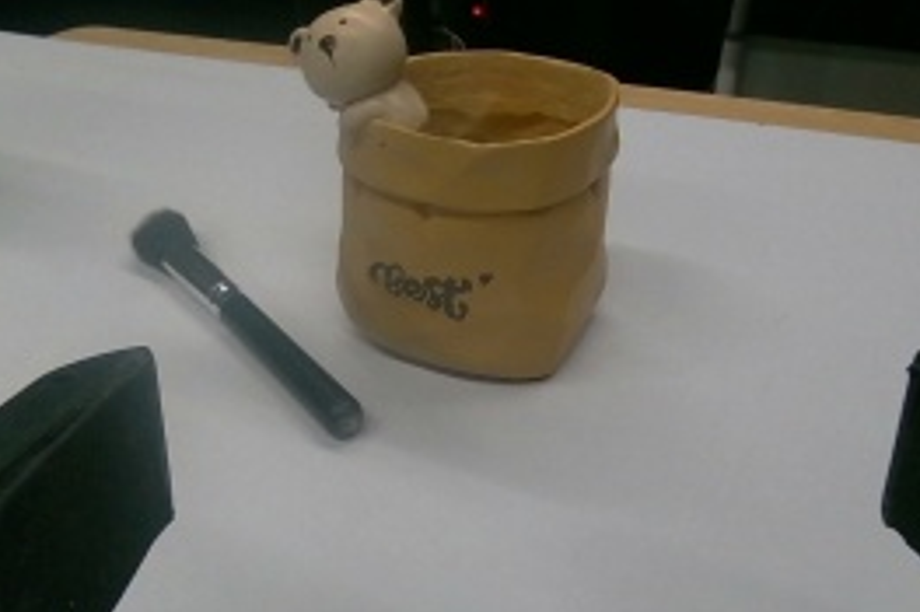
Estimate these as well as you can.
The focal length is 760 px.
Input: Planning a pinch grasp on the cup located at x=477, y=239: how wide is it? (Unit: centimetres) Answer in JSON.
Output: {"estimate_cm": 7.2}
Input: distance the cup located at x=477, y=239 and the black brush located at x=250, y=333
(Unit: centimetres) Answer in JSON.
Output: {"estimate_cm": 8.6}
